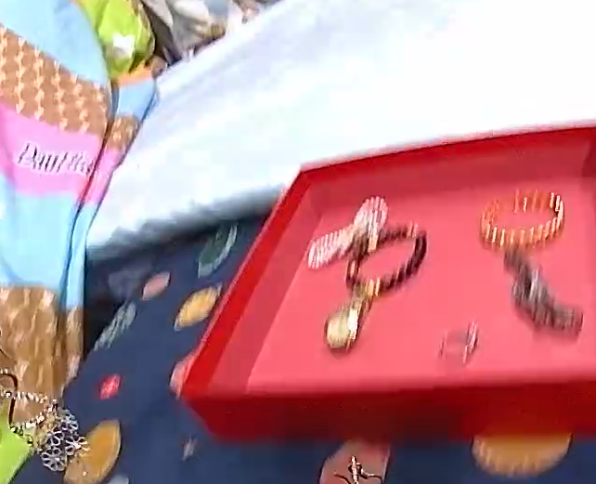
Tell me if the spot at pixel (199, 137) is nearer to the camera than 0.97 m. Return JSON.
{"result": true}

What's the depth of the spot at pixel (188, 474) in this frame? Give it in m. Return JSON.
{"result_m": 0.318}

Say which is more distant from the camera: the spot at pixel (445, 305) or the spot at pixel (267, 460). Return JSON.
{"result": "spot at pixel (445, 305)"}

how far is it the spot at pixel (445, 305) to the spot at pixel (267, 460)
Give it in m. Return JSON.
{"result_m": 0.144}

What is the distance between the camera and the spot at pixel (459, 103)? Give it in m. Return JSON.
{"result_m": 0.500}

